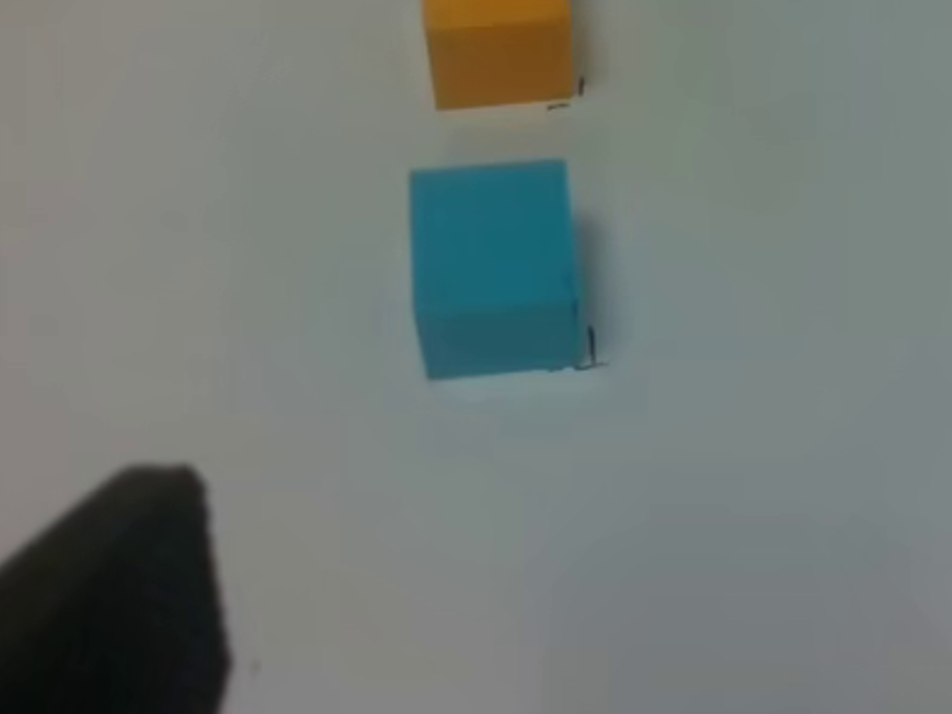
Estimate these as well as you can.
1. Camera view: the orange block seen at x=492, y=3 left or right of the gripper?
I'd say left.
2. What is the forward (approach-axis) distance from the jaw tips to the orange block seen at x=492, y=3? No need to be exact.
Looks like 28 cm.
